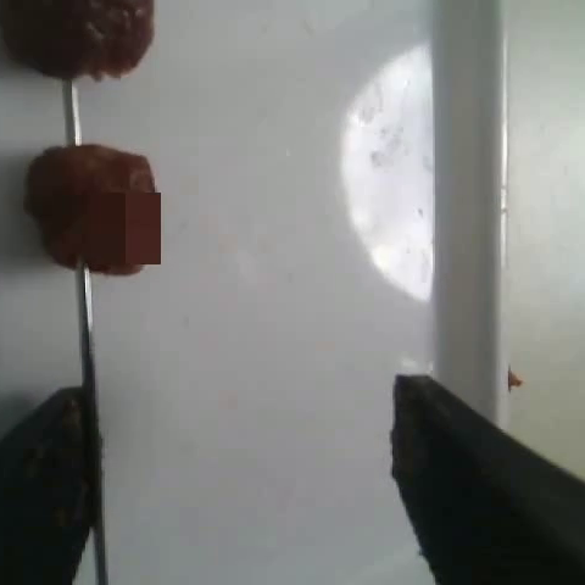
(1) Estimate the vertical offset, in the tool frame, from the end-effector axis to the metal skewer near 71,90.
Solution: Up: 0.062 m.
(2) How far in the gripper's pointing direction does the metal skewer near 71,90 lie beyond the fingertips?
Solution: About 0.023 m.
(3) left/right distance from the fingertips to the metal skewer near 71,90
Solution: Left: 0.034 m.
